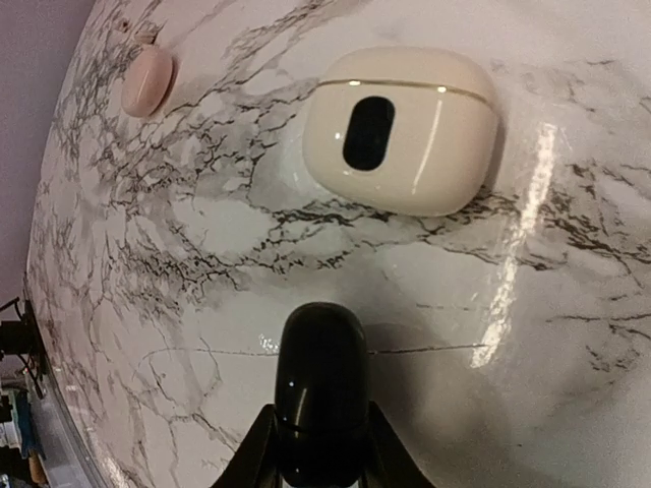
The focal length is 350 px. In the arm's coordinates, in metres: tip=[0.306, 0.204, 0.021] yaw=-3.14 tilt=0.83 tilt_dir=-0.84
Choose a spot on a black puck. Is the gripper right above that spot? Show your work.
Black puck: at (321, 391)
Where the gripper would land: (345, 406)
Gap right in the picture ≈ 0.015 m, after correcting for the viewing angle (in raw pixels, the point is left of the landing spot)
Gap up in the picture ≈ 0.017 m
Picture right, in the arm's axes = (cos(yaw), sin(yaw)) = (cos(-3.14), sin(-3.14)) = (-1.000, -0.002)
Picture up, in the arm's axes = (-sin(yaw), cos(yaw)) = (0.002, -1.000)
Move = gap right × picture right + gap up × picture up = 0.015 × (-1.000, -0.002) + 0.017 × (0.002, -1.000) = (-0.015, -0.017) m
Goal = tip + move = (0.306, 0.204) + (-0.015, -0.017) = (0.291, 0.187) m
Distance to move = √((-0.015)² + (-0.017)²) = 0.023 m
Lined up (within 0.02 m)? 0.023 ≥ 0.02, so no
